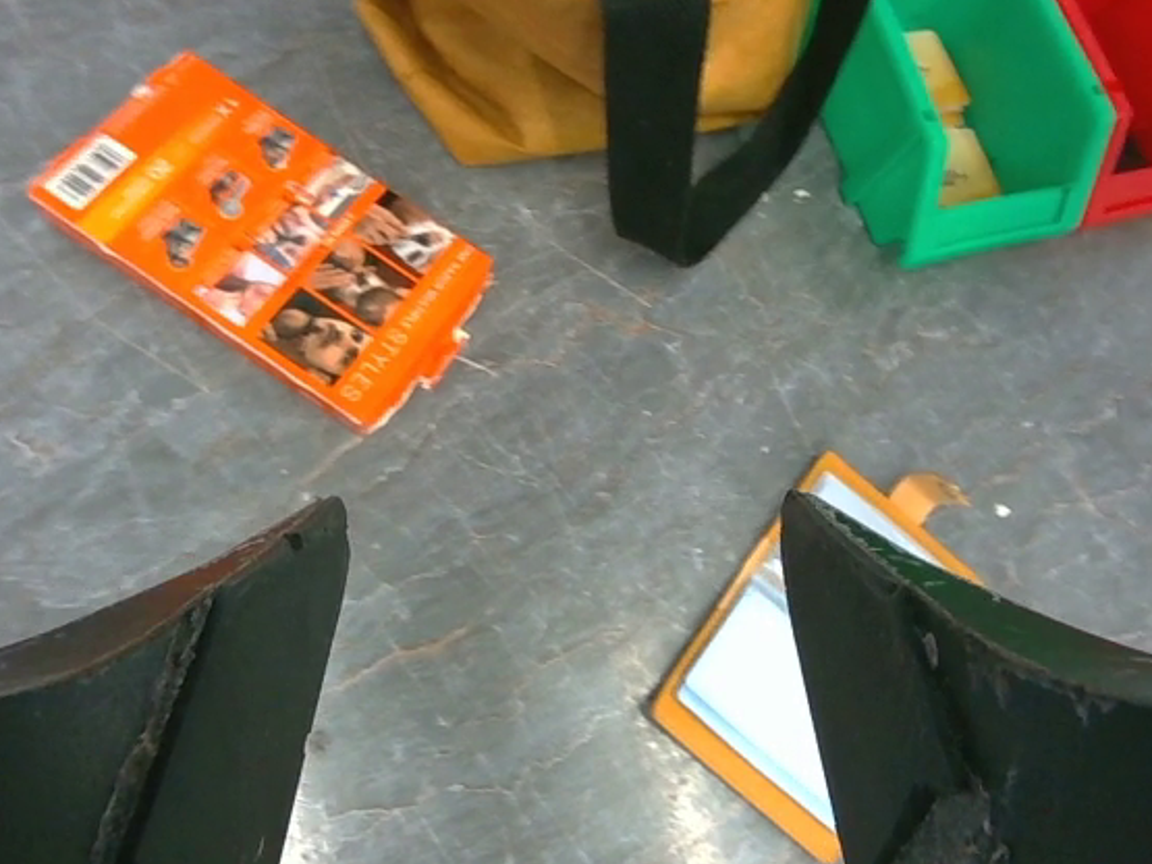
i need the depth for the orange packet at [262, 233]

approx. 0.358 m

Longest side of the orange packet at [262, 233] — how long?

approx. 0.186 m

